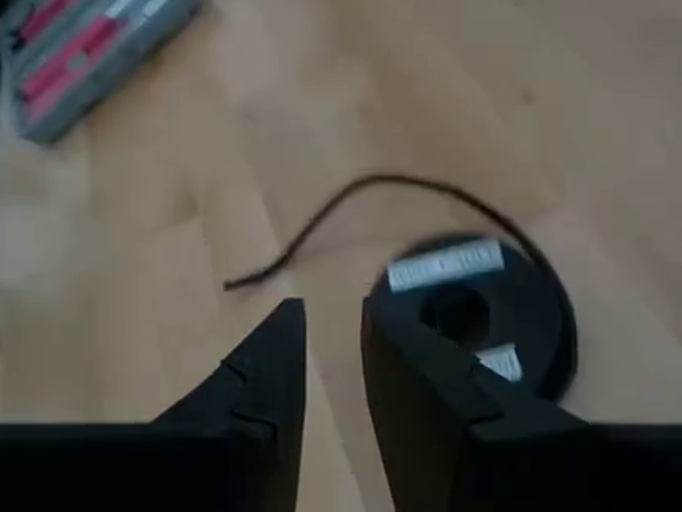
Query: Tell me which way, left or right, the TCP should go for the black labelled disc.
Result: right
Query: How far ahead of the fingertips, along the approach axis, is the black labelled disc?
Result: 2.5 in
